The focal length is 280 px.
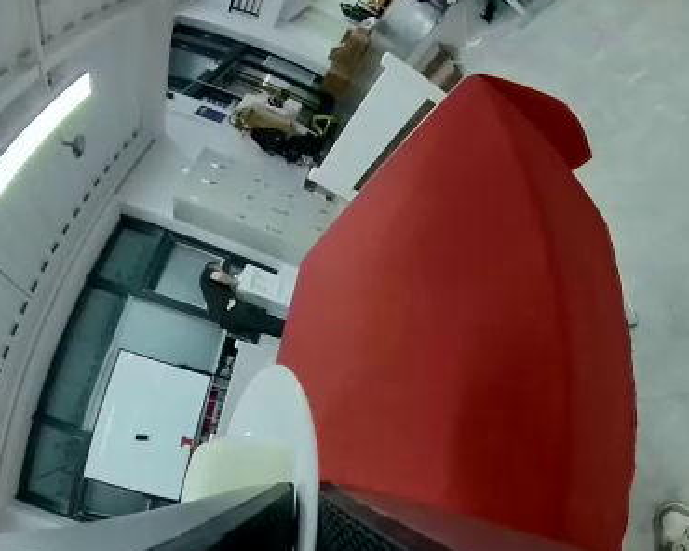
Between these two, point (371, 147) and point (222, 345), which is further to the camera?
point (222, 345)

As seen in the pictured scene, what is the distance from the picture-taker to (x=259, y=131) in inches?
148.43

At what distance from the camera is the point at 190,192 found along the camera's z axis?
2858mm

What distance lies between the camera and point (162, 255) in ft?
10.19

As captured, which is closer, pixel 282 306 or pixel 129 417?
pixel 129 417

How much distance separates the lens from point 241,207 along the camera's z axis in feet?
10.12

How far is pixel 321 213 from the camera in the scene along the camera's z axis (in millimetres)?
3602

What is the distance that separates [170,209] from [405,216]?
3.52 metres

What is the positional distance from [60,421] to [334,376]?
351.7 centimetres

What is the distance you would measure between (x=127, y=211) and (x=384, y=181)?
3.72m

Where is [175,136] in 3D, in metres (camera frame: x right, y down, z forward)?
(-2.279, -2.102, 3.569)

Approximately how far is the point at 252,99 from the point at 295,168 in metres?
1.20

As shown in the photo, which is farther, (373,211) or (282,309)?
(282,309)

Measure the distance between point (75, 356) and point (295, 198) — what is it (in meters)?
3.19

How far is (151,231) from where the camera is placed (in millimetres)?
3177

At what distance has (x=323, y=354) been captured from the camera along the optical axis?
457 mm

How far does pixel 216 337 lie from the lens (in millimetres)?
3012

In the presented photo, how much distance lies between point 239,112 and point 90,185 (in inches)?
86.85

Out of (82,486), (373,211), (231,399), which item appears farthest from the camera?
(82,486)

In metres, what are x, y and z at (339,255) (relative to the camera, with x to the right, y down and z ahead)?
(-0.009, -0.039, 0.573)

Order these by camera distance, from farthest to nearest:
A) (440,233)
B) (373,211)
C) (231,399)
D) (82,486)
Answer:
1. (82,486)
2. (231,399)
3. (373,211)
4. (440,233)

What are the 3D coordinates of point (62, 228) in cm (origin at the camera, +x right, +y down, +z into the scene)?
(-296.3, -72.5, 223.1)

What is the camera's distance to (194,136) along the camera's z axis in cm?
370.6
